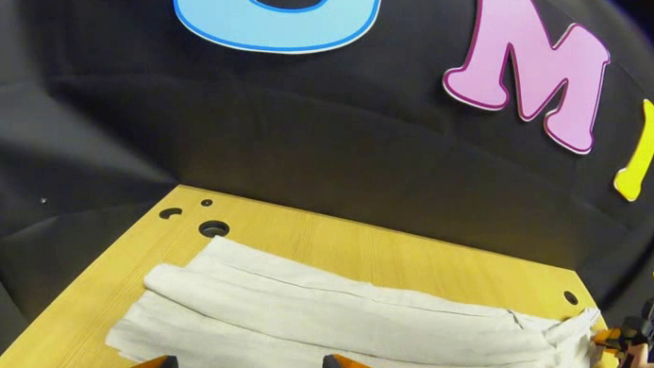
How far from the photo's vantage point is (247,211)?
0.582m

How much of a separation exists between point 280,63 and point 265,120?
11.1 centimetres

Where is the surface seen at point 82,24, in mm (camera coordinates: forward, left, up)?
(329, 386, 352)

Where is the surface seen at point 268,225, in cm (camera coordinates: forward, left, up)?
(55.4, 10.9, -8.7)

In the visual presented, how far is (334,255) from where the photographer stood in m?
0.501

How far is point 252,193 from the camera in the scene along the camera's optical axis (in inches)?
23.01

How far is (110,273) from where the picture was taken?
326mm

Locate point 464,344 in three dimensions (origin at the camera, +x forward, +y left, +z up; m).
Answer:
(0.347, -0.217, -0.243)

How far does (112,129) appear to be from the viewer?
47.9cm

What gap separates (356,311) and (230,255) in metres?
0.213

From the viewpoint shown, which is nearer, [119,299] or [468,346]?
[119,299]

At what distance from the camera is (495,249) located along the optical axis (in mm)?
600

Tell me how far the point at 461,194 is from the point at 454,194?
0.014 m

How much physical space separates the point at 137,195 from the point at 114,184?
61 mm

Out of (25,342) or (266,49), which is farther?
(266,49)

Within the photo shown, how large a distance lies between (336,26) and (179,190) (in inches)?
19.57

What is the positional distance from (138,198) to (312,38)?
52.4 centimetres

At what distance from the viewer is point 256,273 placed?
1.336 feet

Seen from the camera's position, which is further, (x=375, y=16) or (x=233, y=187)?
(x=233, y=187)

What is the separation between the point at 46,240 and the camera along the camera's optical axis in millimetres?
444

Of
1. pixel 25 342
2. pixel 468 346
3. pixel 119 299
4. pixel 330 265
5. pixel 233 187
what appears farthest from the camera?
pixel 233 187

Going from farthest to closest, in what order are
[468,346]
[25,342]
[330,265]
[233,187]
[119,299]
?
[233,187], [330,265], [468,346], [119,299], [25,342]

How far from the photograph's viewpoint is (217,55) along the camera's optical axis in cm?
39.3
